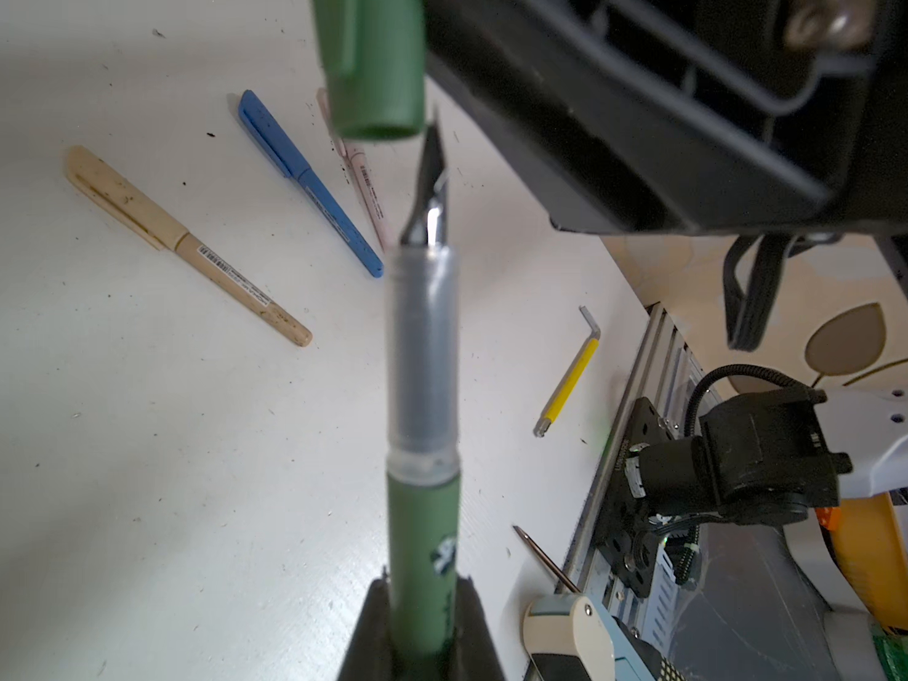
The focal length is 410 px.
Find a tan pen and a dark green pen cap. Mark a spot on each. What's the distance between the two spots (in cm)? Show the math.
Tan pen: pixel (100, 183), depth ~ 19.8 cm
Dark green pen cap: pixel (371, 39), depth ~ 4.8 cm
Difference across the image ~ 15.6 cm
Depth difference = 19.8 - 4.8 = 15.0 cm
Straight-line distance = sqrt(difference across the image**2 + depth difference**2) = sqrt(15.6**2 + 15.0**2) = 21.6 cm
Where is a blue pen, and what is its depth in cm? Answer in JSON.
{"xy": [260, 124], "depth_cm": 26.6}
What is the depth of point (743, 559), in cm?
49.2
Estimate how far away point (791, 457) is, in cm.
29.0
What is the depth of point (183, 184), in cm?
23.2
